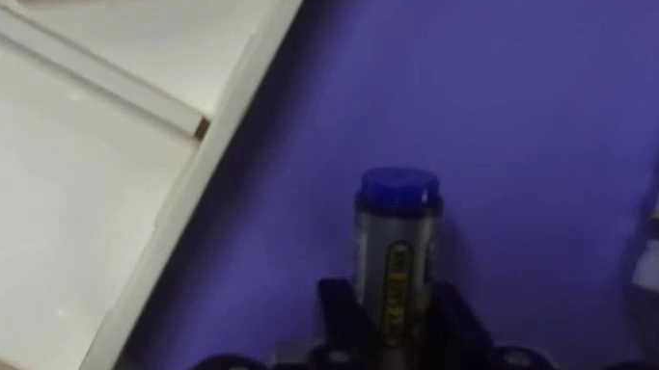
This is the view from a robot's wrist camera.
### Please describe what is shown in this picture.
A dark gripper is positioned around a silver, marker-like cylinder with a blue end and a yellow label marking, over a purple surface beside a white structure with a raised strip.

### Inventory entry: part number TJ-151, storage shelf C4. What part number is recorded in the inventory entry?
The recorded part number is TJ-151.

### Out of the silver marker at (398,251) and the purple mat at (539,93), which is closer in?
the silver marker

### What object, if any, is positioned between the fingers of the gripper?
A silver, marker-like cylinder with a blue end is between the gripper's fingers.

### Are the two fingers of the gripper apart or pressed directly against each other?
They are apart.

